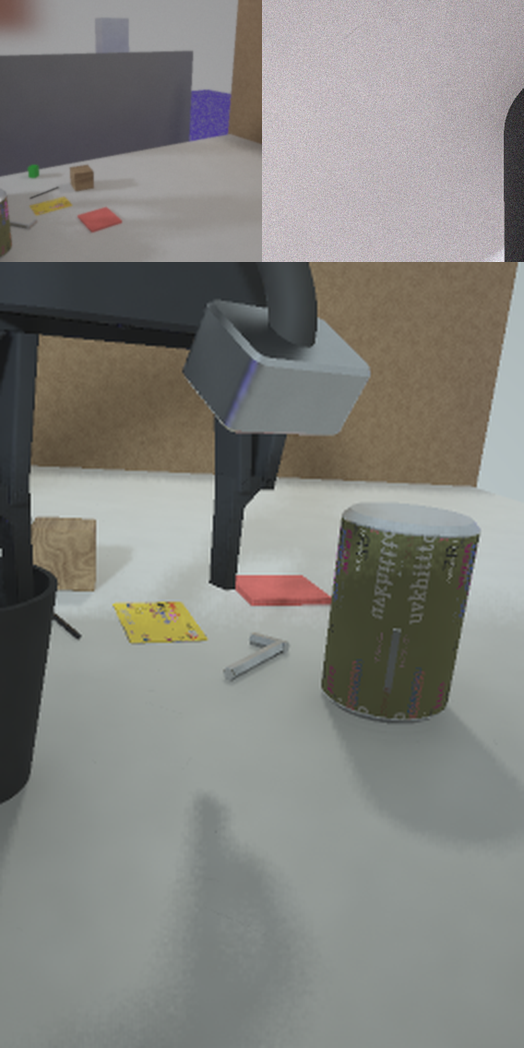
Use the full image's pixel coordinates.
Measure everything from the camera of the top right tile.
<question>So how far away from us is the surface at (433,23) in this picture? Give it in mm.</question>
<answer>167</answer>
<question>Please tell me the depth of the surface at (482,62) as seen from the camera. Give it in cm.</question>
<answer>17.5</answer>
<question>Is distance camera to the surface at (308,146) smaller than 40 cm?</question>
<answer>Yes</answer>
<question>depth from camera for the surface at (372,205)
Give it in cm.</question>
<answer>22.0</answer>
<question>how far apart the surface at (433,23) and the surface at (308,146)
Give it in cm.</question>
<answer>7.9</answer>
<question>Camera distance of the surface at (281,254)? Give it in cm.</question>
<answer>24.2</answer>
